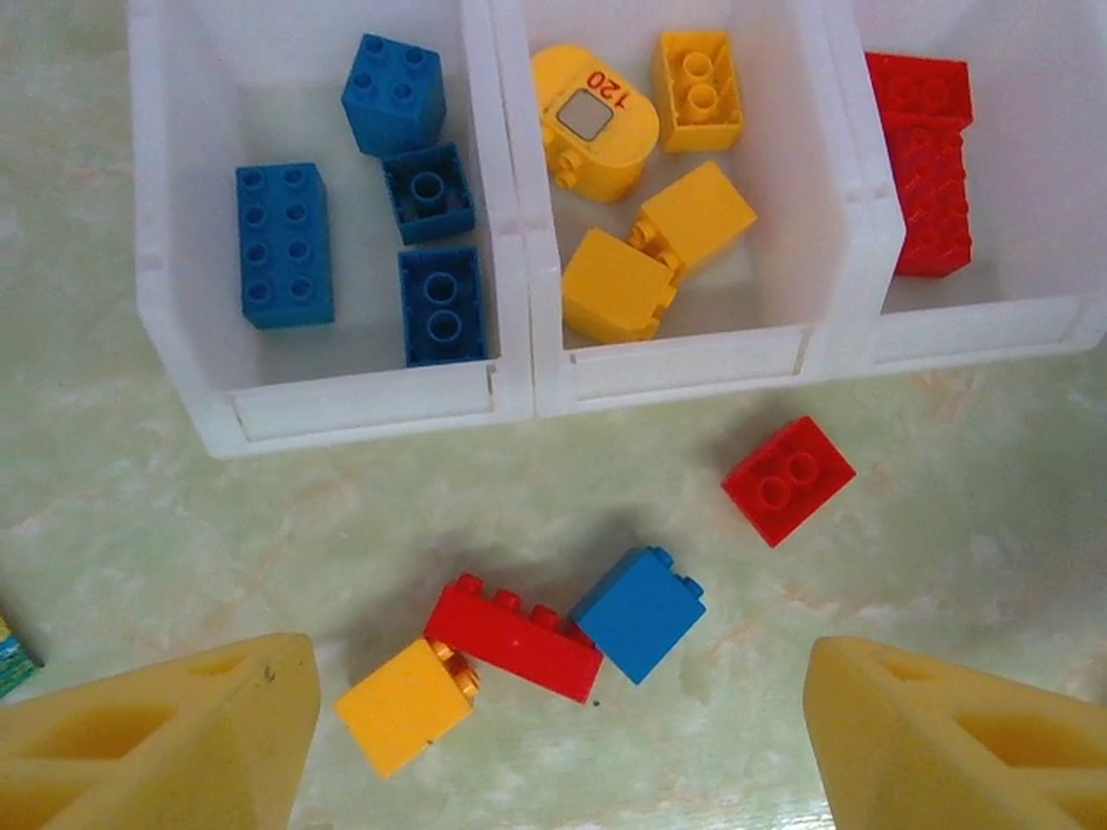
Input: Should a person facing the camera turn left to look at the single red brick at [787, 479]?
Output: yes
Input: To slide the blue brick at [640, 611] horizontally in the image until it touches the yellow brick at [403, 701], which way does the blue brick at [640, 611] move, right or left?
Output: left
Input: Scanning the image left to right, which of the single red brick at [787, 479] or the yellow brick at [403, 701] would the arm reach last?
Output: the single red brick
